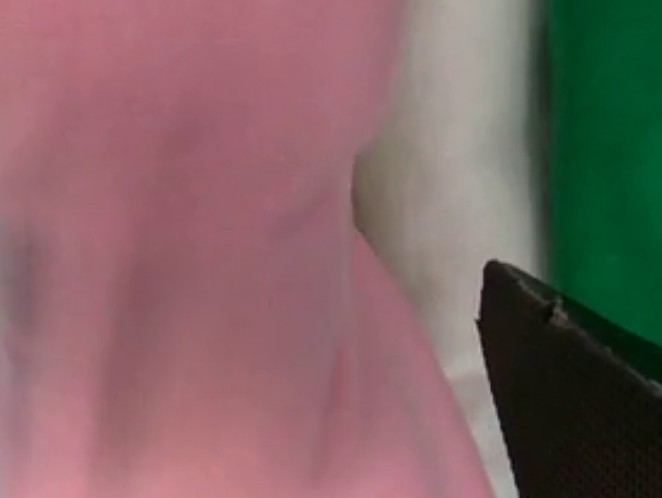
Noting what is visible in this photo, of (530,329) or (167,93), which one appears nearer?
(530,329)

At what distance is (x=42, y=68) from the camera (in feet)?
0.490

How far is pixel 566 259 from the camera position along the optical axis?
0.760 ft

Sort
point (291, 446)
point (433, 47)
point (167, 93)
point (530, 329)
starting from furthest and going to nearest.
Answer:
point (433, 47), point (291, 446), point (167, 93), point (530, 329)

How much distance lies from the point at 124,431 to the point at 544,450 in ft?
0.261

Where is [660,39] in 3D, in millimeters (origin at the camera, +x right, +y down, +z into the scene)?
(71, -45, 210)

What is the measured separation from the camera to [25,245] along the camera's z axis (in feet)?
0.526

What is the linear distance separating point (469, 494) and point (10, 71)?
0.128m

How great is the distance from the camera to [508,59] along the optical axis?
0.231 metres

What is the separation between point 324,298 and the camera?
17.6 cm

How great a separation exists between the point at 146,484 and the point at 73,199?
0.056 m

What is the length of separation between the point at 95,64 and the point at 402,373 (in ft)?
0.294

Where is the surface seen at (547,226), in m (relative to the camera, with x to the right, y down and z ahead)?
(0.053, -0.006, 0.245)

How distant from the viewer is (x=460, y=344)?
0.821 feet

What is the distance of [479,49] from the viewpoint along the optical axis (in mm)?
228

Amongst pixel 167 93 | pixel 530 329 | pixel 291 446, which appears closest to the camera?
pixel 530 329

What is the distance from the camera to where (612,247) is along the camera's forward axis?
22.6 centimetres

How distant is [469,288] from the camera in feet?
0.806

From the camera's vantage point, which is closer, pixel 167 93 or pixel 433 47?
pixel 167 93

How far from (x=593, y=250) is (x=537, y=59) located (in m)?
0.048

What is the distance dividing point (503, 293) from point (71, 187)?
7.2 centimetres

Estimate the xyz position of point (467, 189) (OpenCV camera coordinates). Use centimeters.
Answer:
(3.3, -1.5, 23.8)
